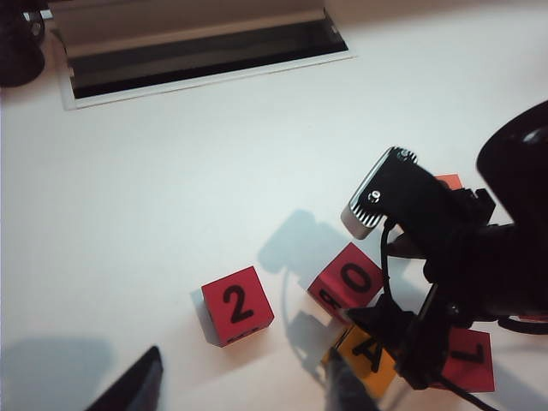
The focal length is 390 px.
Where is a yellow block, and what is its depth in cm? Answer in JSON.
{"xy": [372, 364], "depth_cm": 33.6}
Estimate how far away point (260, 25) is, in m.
0.570
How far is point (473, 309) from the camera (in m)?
0.248
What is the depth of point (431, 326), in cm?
25.3
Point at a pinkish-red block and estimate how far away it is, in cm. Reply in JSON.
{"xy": [348, 282], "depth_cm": 36.5}
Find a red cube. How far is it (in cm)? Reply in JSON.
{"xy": [236, 303], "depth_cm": 34.2}
